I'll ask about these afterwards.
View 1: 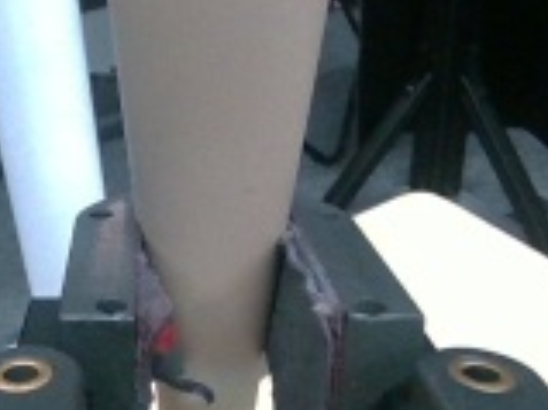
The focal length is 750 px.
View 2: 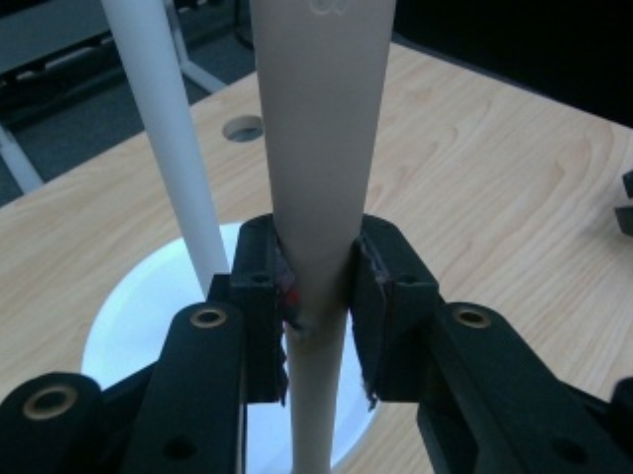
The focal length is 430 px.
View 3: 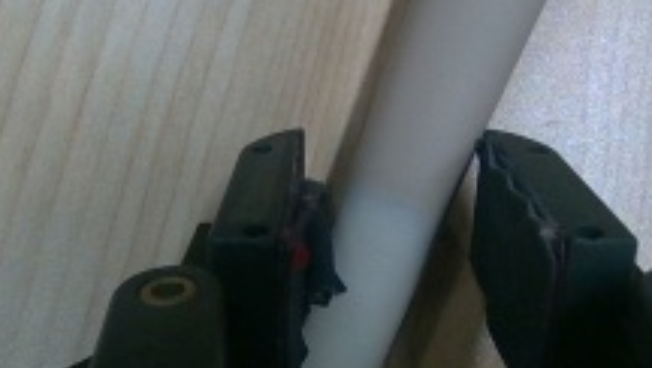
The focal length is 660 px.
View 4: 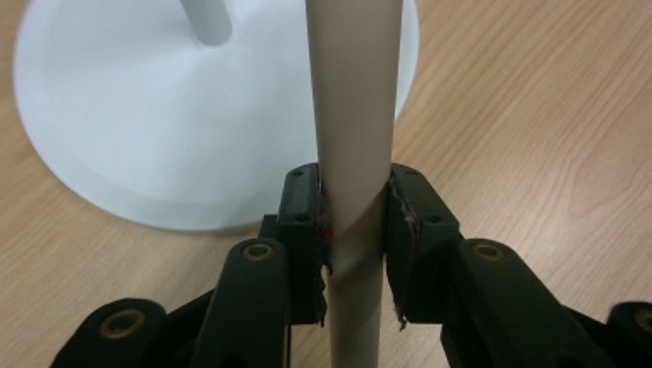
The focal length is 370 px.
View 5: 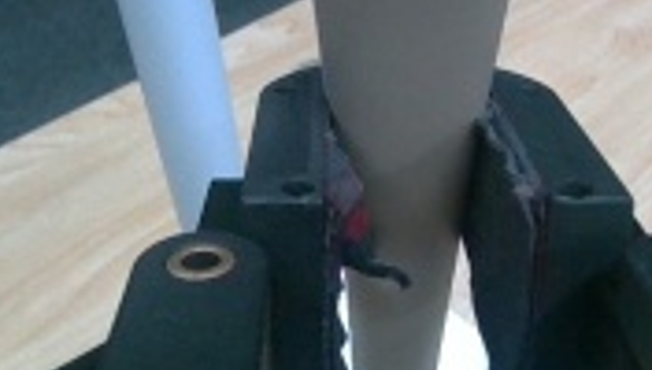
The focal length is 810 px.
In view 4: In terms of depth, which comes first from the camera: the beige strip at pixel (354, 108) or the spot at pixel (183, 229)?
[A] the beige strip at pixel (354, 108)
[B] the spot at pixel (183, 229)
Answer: [A] the beige strip at pixel (354, 108)
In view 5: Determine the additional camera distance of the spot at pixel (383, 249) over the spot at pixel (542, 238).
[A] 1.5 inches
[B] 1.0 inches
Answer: [B] 1.0 inches
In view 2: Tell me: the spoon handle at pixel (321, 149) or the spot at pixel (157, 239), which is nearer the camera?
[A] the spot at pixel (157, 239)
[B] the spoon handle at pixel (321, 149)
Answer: [B] the spoon handle at pixel (321, 149)
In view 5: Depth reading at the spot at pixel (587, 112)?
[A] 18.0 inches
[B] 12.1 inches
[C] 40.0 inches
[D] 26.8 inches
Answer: [A] 18.0 inches
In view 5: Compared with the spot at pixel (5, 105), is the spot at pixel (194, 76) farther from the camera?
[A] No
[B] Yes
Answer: [A] No
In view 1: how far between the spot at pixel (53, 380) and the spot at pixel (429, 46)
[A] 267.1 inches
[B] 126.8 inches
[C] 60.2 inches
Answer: [C] 60.2 inches
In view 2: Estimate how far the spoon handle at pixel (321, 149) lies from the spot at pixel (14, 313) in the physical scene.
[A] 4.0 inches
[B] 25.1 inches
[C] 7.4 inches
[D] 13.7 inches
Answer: [D] 13.7 inches
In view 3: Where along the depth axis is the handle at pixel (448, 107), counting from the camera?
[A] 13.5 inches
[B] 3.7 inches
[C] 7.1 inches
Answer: [B] 3.7 inches
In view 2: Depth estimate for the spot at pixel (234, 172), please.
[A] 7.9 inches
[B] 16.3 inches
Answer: [B] 16.3 inches
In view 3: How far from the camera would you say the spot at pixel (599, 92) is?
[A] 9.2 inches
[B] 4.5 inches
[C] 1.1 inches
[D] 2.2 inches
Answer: [B] 4.5 inches
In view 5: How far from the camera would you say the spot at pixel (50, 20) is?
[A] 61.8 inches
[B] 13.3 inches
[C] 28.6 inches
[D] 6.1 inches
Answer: [A] 61.8 inches
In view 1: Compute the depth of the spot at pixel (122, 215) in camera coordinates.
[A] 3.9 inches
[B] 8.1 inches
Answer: [A] 3.9 inches
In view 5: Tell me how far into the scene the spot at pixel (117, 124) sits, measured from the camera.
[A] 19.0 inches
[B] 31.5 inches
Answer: [A] 19.0 inches
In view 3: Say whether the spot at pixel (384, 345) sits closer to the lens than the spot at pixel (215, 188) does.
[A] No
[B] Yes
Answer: [B] Yes
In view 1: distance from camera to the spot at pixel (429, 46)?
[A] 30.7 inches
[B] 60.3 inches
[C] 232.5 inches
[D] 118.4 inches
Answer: [B] 60.3 inches
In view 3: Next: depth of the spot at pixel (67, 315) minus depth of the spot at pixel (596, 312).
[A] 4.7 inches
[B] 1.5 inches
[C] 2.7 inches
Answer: [B] 1.5 inches
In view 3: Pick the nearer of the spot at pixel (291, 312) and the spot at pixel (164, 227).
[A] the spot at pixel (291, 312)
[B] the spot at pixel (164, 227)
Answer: [A] the spot at pixel (291, 312)
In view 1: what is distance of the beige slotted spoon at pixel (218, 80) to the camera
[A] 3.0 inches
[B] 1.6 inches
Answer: [A] 3.0 inches
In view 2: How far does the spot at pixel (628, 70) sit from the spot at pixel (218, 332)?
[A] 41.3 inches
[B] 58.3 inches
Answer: [B] 58.3 inches
